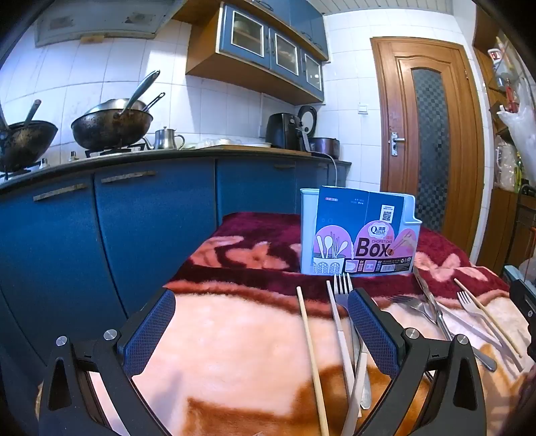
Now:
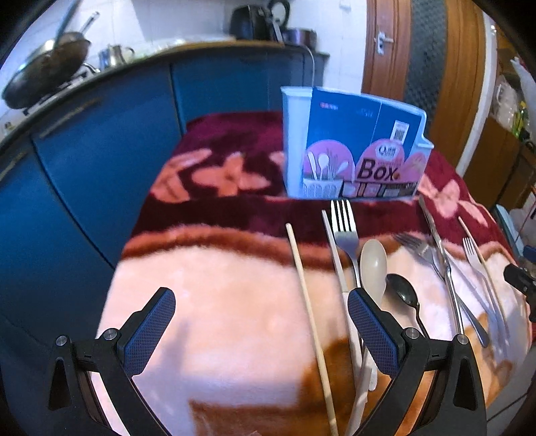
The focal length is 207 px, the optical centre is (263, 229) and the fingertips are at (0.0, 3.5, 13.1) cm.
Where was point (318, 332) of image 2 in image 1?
[315, 358]
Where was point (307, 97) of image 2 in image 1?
[316, 192]
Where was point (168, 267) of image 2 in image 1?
[198, 304]
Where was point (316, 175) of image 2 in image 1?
[323, 254]
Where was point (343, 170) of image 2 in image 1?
[344, 249]
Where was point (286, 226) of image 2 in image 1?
[296, 288]
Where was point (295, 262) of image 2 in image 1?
[301, 311]
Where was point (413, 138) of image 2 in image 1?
[400, 217]
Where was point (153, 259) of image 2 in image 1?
[187, 297]
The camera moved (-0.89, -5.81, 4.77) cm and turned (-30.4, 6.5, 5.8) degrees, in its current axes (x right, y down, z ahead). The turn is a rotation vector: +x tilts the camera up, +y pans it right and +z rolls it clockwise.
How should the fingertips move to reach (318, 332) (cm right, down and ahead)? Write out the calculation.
In image 1: (315, 358)
Lens distortion: too large to triangulate
Depth by eye ≈ 13.1 cm
Right of the camera ≈ 3.9 cm
Down from the camera ≈ 7.3 cm
From the fingertips = (right, down, depth) − fingertips = (3.9, 7.3, 13.1) − (0.0, 3.5, 13.1) = (3.9, 3.8, 0.0) cm
Between the fingers? no
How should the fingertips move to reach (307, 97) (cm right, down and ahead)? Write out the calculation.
In image 1: (316, 192)
Lens distortion: too large to triangulate
Depth by eye ≈ 14.9 cm
Right of the camera ≈ 3.8 cm
Down from the camera ≈ -11.4 cm
From the fingertips = (right, down, depth) − fingertips = (3.8, -11.4, 14.9) − (0.0, 3.5, 13.1) = (3.8, -14.9, 1.8) cm
Between the fingers? no
